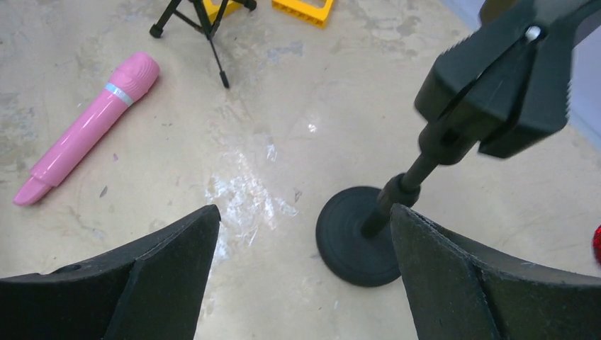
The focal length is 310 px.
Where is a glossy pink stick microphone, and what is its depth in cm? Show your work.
Location: (134, 76)
Edge pixels: (14, 203), (152, 58)
Span in the image = √((152 - 14)² + (203 - 58)²) = 200 px
Physical span ≈ 23.5 cm
Distance from the camera = focal length × physical span / span in the image = 310 × 23.5 / 200 = 36.4 cm
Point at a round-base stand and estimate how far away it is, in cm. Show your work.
Location: (359, 258)
Edge pixels: (343, 191), (365, 286)
Span in the image = √((365 - 343)² + (286 - 191)²) = 98 px
Physical span ≈ 10.4 cm
Distance from the camera = focal length × physical span / span in the image = 310 × 10.4 / 98 = 32.9 cm
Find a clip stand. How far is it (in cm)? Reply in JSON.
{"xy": [207, 28], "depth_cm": 43.6}
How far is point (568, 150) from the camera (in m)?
0.381
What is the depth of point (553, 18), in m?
0.126
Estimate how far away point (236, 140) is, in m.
0.398
